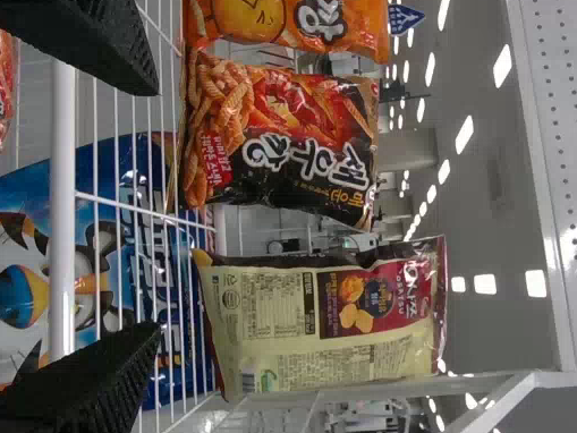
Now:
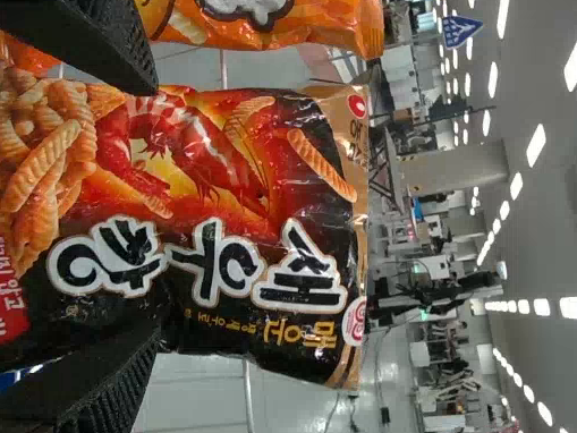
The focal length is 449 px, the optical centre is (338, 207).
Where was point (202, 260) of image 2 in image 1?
[307, 156]
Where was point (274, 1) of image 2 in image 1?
[337, 29]
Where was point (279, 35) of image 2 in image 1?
[335, 47]
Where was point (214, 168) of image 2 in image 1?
[308, 114]
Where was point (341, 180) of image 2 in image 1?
[367, 126]
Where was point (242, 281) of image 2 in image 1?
[325, 168]
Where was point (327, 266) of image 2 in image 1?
[361, 166]
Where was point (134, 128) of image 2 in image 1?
[269, 90]
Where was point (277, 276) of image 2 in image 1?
[340, 167]
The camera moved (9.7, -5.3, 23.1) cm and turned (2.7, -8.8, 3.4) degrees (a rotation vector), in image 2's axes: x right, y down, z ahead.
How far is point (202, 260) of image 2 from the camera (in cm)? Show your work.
Same point in image 1: (307, 156)
Lens distortion: small
With the camera's turn undone = (307, 156) rotated by (-2.7, 8.8, -3.4) degrees = (374, 177)
Disparity in x = 374 - 202 = 172 px
Pixels from centre = 374 - 338 = 36 px
Depth = (focal length * move right - pixels from centre * move ahead) / disparity = (449 * 9.7 - 36 * 23.1) / 172 = (4355.3 - 831.6) / 172 = 3523.7 / 172 = 20.5 cm
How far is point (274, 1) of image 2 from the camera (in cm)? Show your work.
Same point in image 1: (337, 29)
Lens distortion: small
With the camera's turn undone = (337, 29) rotated by (-2.7, 8.8, -3.4) degrees = (396, 50)
Disparity in x = 396 - 274 = 122 px
Pixels from centre = 396 - 338 = 58 px
Depth = (focal length * move right - pixels from centre * move ahead) / disparity = (449 * 9.7 - 58 * 23.1) / 122 = (4355.3 - 1339.8) / 122 = 3015.5 / 122 = 24.7 cm
